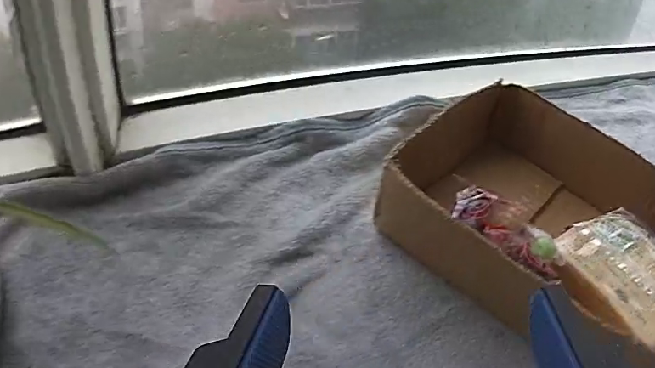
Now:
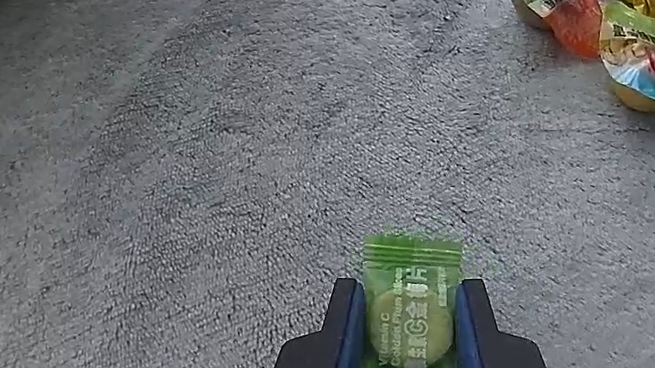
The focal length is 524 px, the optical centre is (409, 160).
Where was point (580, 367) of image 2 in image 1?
out of view
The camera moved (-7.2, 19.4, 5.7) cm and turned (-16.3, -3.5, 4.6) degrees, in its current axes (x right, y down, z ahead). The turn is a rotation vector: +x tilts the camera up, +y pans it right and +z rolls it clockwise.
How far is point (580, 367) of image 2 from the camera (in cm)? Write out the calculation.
Match in image 1: out of view, so can't triangulate
Estimated depth ≈ 12.1 cm
